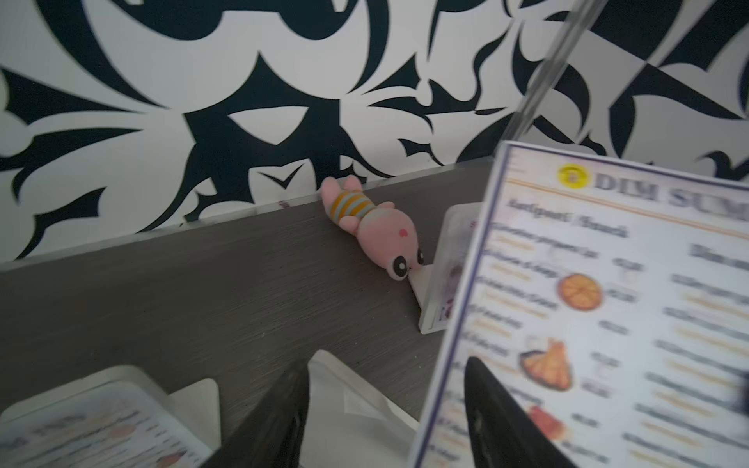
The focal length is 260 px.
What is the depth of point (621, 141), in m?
0.523
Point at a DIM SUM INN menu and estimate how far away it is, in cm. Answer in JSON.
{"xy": [602, 301], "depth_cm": 12.7}
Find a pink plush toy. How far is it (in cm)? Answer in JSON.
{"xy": [383, 229], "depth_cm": 41.7}
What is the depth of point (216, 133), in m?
0.407
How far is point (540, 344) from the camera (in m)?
0.130
